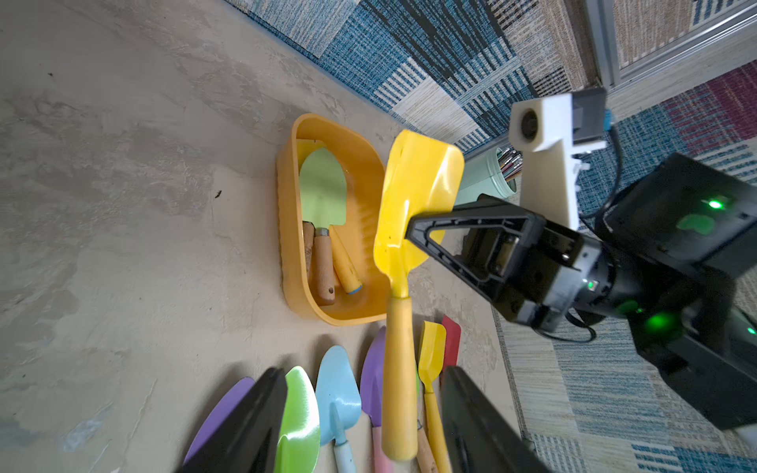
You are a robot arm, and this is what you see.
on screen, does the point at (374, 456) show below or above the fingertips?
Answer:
below
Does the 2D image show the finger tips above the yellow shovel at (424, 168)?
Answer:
no
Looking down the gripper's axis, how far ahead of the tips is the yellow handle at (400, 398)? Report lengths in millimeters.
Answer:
42
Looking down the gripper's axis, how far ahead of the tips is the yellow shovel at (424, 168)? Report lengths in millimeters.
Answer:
107
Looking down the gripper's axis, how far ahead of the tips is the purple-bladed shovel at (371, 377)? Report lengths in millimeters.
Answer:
169
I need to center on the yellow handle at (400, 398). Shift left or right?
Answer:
right
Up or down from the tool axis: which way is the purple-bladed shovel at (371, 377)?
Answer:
down
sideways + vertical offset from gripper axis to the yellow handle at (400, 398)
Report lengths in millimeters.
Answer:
right: 22, down: 77
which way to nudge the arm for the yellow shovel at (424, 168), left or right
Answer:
right
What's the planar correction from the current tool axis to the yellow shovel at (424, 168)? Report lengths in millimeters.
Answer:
right: 38, up: 44
